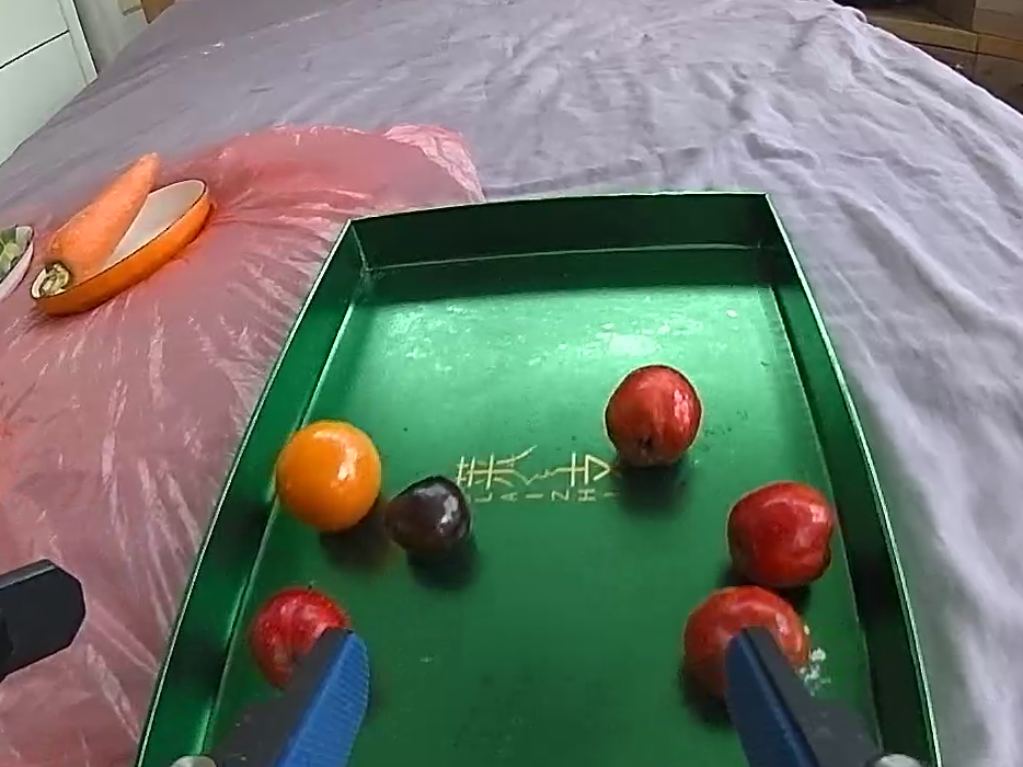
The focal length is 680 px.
- Compared with the left side of the image, does the right side show less or more of the carrot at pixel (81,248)?
A: more B: less
- B
- After mirroring the image left-to-right, would the carrot sit to the right or left of the red apple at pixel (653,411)?
A: left B: right
- B
- Sorting the red apple and the dark round fruit at pixel (428,514) by pixel x in ascending order, which comes first, the red apple or the dark round fruit at pixel (428,514)?
A: the dark round fruit B: the red apple
- A
- Suppose the wrist-camera picture is spun 180 degrees. Of the carrot or the dark round fruit at pixel (428,514), which ends up closer to the image's top?
A: the carrot B: the dark round fruit
- B
